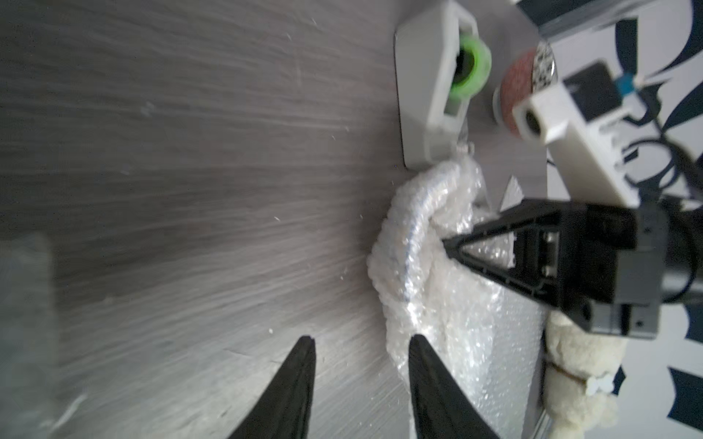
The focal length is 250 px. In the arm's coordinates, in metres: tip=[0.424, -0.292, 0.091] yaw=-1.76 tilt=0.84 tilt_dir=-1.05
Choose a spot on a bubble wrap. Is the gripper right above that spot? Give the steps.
Bubble wrap: at (417, 303)
Going straight down, the gripper lands at: (281, 306)
Offset right in the picture ≈ 0.069 m
Offset up in the picture ≈ -0.001 m
Picture right, in the arm's axes = (cos(yaw), sin(yaw)) = (cos(-1.76), sin(-1.76)) = (-0.188, -0.982)
Picture up, in the arm's axes = (-sin(yaw), cos(yaw)) = (0.982, -0.188)
Move = offset right × picture right + offset up × picture up = 0.069 × (-0.188, -0.982) + (-0.001) × (0.982, -0.188) = (-0.014, -0.068) m
New position = tip + move = (0.424, -0.292) + (-0.014, -0.068) = (0.410, -0.360) m
Length of the move = √((-0.014)² + (-0.068)²) = 0.069 m
Lined up (within 0.02 m)? 0.069 ≥ 0.02, so no
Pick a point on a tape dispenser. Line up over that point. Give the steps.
Tape dispenser: at (417, 113)
Going straight down, the gripper lands at: (281, 306)
Offset right in the picture ≈ 0.104 m
Offset up in the picture ≈ 0.131 m
Picture right, in the arm's axes = (cos(yaw), sin(yaw)) = (cos(-1.76), sin(-1.76)) = (-0.188, -0.982)
Picture up, in the arm's axes = (-sin(yaw), cos(yaw)) = (0.982, -0.188)
Move = offset right × picture right + offset up × picture up = 0.104 × (-0.188, -0.982) + 0.131 × (0.982, -0.188) = (0.109, -0.127) m
New position = tip + move = (0.424, -0.292) + (0.109, -0.127) = (0.533, -0.419) m
Length of the move = √(0.109² + (-0.127)²) = 0.167 m
Lined up already (within 0.02 m)? 0.167 ≥ 0.02, so no
